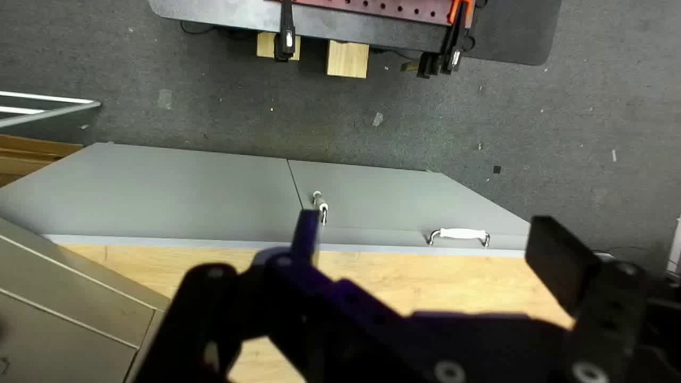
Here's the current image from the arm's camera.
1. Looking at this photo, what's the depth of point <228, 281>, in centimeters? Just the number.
11.3
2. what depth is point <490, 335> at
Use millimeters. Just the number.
93
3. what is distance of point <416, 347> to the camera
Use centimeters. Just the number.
7.8
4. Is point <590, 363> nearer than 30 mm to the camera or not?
No
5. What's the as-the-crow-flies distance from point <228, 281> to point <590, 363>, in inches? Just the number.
3.5
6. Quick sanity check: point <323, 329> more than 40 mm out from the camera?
Yes
